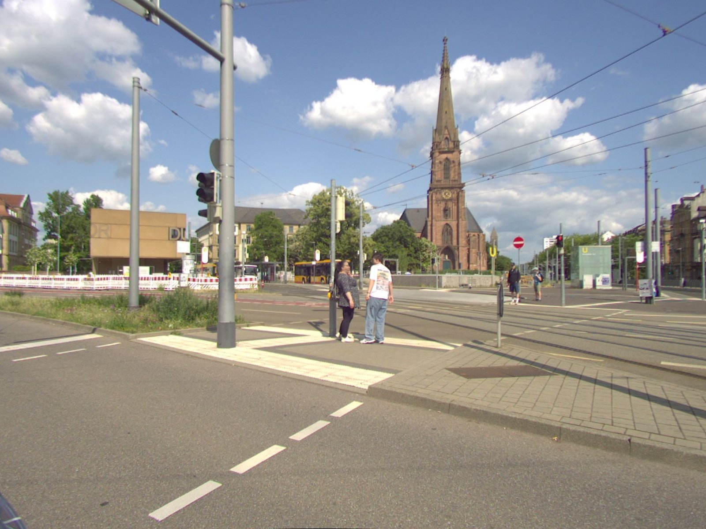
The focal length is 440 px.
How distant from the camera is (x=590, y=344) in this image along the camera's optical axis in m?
8.88

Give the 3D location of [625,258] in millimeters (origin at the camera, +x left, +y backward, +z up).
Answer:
(-23685, -40009, 506)

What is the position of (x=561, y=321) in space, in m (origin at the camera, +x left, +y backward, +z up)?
(-6.27, -13.77, -1.67)

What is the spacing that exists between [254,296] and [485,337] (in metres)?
19.4

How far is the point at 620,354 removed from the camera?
7.74 meters

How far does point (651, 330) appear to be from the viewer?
37.9ft

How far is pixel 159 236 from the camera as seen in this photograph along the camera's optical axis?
45.0 m

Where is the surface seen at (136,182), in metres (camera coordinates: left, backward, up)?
(6.56, -12.91, 2.40)

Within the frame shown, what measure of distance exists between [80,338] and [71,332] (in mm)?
1207

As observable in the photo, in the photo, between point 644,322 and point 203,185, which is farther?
point 644,322

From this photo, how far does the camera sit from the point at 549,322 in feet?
43.9

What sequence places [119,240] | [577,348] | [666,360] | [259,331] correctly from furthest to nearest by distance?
1. [119,240]
2. [259,331]
3. [577,348]
4. [666,360]

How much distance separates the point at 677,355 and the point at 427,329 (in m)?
5.16

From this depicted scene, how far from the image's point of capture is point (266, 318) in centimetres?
1471

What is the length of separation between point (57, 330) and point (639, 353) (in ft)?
40.2

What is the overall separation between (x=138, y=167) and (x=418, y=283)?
4082 cm

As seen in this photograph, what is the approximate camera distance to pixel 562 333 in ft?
35.4

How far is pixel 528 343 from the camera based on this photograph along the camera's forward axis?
362 inches

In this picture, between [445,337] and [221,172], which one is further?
[445,337]

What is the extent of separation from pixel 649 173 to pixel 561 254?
7639mm

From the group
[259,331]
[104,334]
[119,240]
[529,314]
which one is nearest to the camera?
[104,334]

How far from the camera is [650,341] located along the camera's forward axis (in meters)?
9.44

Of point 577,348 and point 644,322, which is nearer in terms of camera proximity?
point 577,348
